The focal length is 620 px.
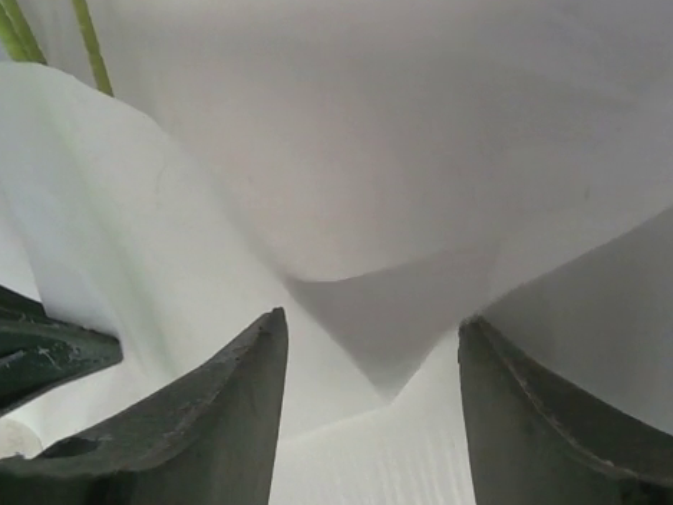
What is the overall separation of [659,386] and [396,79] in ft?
0.298

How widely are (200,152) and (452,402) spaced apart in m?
0.119

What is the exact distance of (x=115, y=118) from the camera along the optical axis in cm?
24.2

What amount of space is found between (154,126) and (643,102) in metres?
0.172

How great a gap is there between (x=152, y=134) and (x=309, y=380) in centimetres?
10.8

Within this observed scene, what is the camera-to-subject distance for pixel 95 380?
0.308 meters

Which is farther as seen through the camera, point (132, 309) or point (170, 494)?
point (132, 309)

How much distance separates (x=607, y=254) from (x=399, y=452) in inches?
3.34

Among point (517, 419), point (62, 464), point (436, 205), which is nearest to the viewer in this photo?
point (62, 464)

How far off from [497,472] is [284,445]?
12.0 cm

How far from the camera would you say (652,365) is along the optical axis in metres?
0.119

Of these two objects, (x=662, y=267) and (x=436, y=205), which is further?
(x=436, y=205)

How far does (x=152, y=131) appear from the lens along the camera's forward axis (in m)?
0.231

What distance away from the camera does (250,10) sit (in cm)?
18.3

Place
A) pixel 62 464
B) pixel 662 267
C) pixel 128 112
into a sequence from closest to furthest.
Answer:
pixel 62 464
pixel 662 267
pixel 128 112

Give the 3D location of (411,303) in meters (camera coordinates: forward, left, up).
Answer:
(0.160, -0.020, -0.013)

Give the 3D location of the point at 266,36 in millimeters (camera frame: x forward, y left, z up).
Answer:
(180, 20, 62)

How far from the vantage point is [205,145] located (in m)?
0.210

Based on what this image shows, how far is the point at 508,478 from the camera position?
95mm

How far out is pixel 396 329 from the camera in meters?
0.166

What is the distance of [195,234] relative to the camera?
22.4 centimetres

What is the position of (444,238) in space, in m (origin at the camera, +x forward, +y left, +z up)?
(0.150, -0.026, 0.003)

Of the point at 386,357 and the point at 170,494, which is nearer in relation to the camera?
the point at 170,494
